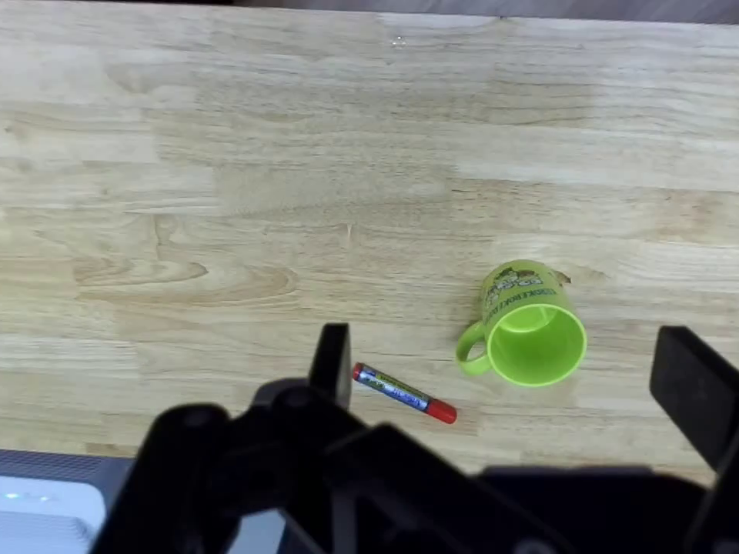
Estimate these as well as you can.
**Question:** How far is the printed label located at (395, 390) from where the picture was taken?
**Answer:** Roughly 62.1 centimetres.

**Question:** depth of the point at (449, 275) relative to the point at (373, 69), how much more
**Answer:** Something like 7.6 centimetres.

**Question:** Give an estimate of the distance between the point at (507, 63) and the printed label located at (395, 390).
**Answer:** 35.1 centimetres

